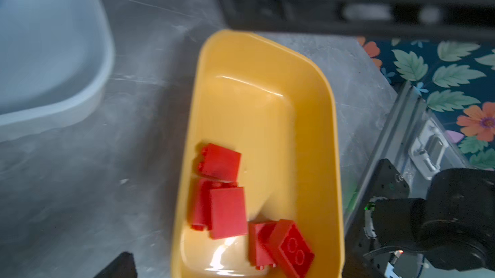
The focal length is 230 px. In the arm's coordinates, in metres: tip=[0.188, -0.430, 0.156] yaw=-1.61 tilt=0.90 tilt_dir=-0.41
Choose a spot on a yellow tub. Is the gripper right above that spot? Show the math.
Yellow tub: pixel (263, 125)
Going straight down, the gripper lands at: (179, 243)
Error right in the image ≈ 0.094 m
Error up in the image ≈ 0.128 m
Image right, in the arm's axes = (cos(yaw), sin(yaw)) = (cos(-1.61), sin(-1.61)) = (-0.039, -0.999)
Image up, in the arm's axes = (-sin(yaw), cos(yaw)) = (0.999, -0.039)
Move = error right · image right + error up · image up = 0.094 · (-0.039, -0.999) + 0.128 · (0.999, -0.039) = (0.124, -0.099) m
Target = tip + move = (0.188, -0.430) + (0.124, -0.099) = (0.312, -0.529) m
Length of the move = √(0.124² + (-0.099)²) = 0.159 m
Lined up (within 0.02 m)? 0.159 ≥ 0.02, so no
